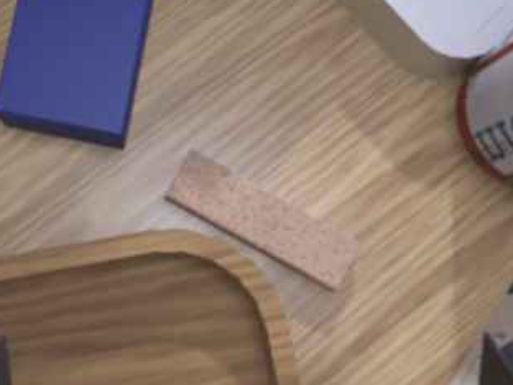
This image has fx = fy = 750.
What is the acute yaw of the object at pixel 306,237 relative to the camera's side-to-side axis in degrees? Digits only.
28
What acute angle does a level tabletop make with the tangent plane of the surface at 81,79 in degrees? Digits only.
0
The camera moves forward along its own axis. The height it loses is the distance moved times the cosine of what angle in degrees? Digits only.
11
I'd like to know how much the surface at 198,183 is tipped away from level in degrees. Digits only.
0
